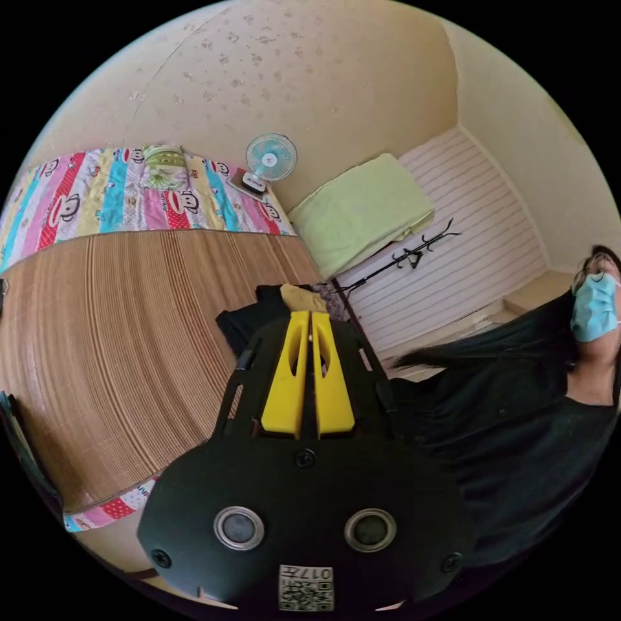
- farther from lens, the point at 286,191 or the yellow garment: point at 286,191
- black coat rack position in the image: 414,255
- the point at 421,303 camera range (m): 2.34
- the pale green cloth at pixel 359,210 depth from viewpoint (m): 2.02
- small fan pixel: 270,158
